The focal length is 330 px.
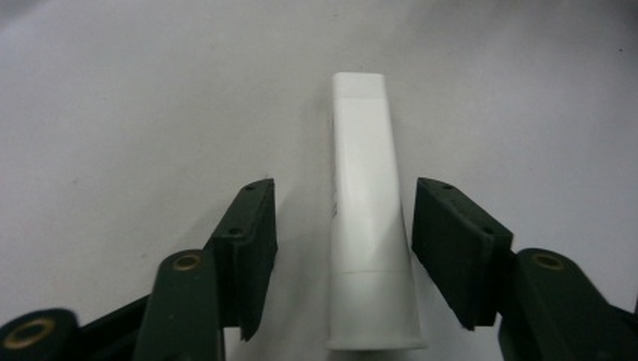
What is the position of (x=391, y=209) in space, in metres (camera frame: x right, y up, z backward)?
(0.021, -0.008, -0.094)

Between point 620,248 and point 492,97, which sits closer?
point 620,248

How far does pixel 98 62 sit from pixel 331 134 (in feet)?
0.340

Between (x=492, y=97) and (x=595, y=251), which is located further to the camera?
(x=492, y=97)

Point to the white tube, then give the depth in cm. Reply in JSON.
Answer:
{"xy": [372, 218], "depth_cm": 9.2}

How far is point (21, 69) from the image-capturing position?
0.428 feet

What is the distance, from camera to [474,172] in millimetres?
126

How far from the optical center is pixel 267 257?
82 millimetres

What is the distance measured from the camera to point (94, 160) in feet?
0.383

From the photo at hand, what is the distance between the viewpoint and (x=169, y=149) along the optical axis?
4.76 inches

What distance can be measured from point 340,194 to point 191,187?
5.5 cm

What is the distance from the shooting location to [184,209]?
11.2 cm

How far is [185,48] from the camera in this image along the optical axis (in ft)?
0.464

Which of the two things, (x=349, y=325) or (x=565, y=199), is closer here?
(x=349, y=325)

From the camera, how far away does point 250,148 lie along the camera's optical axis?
124 millimetres

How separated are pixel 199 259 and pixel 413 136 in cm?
9.7

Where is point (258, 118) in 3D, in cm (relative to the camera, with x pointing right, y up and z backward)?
(-2.4, 2.5, -12.9)

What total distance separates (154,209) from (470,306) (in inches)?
3.91
